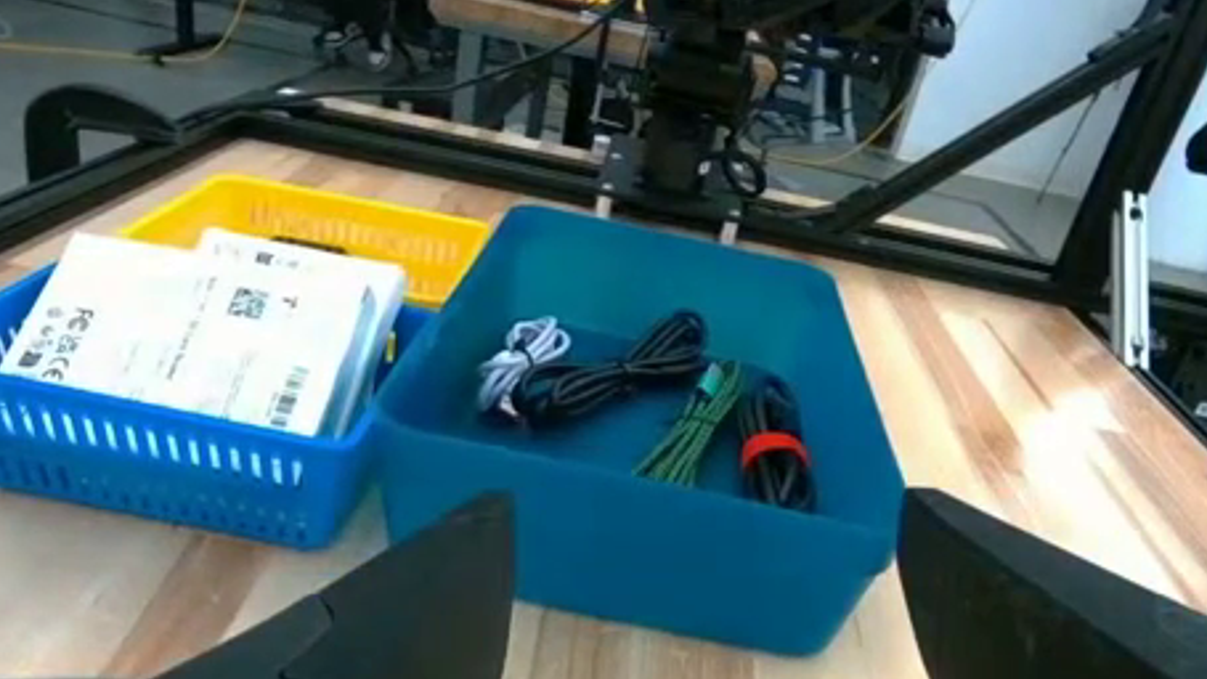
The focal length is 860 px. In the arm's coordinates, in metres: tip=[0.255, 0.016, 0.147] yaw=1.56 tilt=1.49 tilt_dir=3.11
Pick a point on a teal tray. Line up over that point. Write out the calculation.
Teal tray: at (632, 547)
Where the gripper would land: below the image
Offset right in the image ~ 0.009 m
Offset up in the image ~ 0.146 m
Image right, in the arm's axes = (cos(yaw), sin(yaw)) = (cos(1.56), sin(1.56)) = (0.011, 1.000)
Image up, in the arm's axes = (-sin(yaw), cos(yaw)) = (-1.000, 0.011)
Move = offset right * image right + offset up * image up = 0.009 * (0.011, 1.000) + 0.146 * (-1.000, 0.011) = (-0.146, 0.011) m
New position = tip + move = (0.255, 0.016) + (-0.146, 0.011) = (0.109, 0.027) m
Distance to move = sqrt((-0.146)**2 + 0.011**2) = 0.146 m
Already lined up (within 0.02 m)? 0.146 >= 0.02, so no
